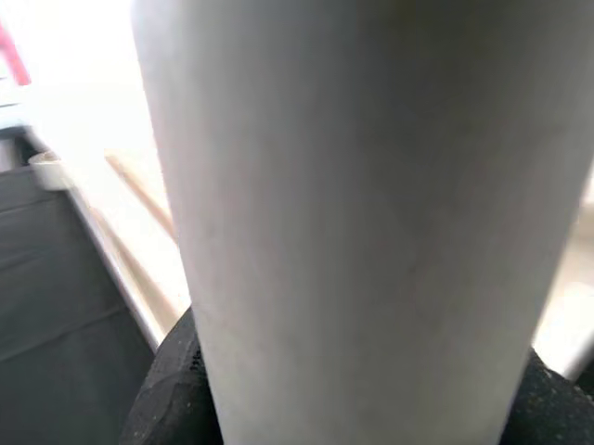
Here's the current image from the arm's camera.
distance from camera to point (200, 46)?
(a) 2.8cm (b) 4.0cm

b

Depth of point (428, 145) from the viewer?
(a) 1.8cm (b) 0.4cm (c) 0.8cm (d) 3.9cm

d

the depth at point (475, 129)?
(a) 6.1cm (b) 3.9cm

b

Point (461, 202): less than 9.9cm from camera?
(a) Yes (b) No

a

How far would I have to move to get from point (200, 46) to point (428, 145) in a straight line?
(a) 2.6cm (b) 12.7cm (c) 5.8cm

a

